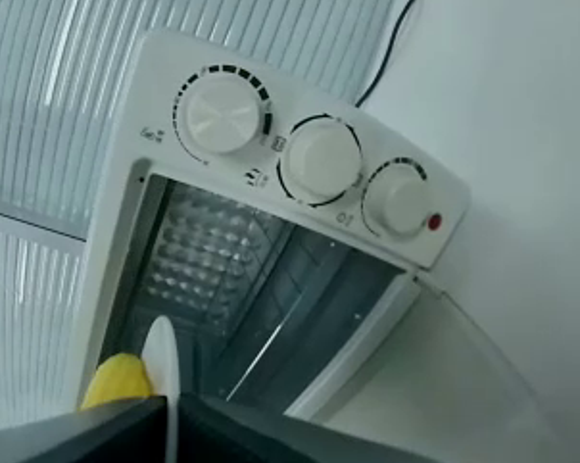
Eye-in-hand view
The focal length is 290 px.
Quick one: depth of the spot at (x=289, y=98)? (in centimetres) 15.6 cm.
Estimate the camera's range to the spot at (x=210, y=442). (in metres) 0.074 m.
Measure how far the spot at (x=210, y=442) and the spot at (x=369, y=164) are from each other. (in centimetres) 16.9 cm.
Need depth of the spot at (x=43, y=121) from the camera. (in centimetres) 31.4 cm.
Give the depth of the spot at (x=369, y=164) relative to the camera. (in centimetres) 18.7 cm.
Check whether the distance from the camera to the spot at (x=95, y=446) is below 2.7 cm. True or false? False.
